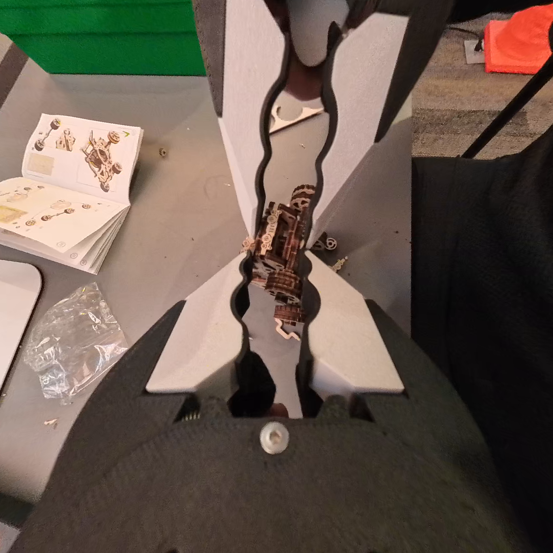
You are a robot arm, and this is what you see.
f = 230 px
Operator: which one closer to camera, point (96, 9) or point (456, 350)?
Robot: point (456, 350)
Operator: How far away from the viewer does point (376, 131) sit? Measure in millimeters. Digits only.
Robot: 104
Operator: Give me the depth of point (447, 151). Measure in millimeters. Digits only.
Robot: 1012
Operator: Point (163, 380) further away than point (31, 27)?
Robot: No
Operator: need distance point (96, 9) to point (163, 380)
Measure in millimeters. Digits only.
Robot: 411
Operator: Give the depth of point (294, 259) relative to the camera. Measure in millimeters. Digits only.
Robot: 138
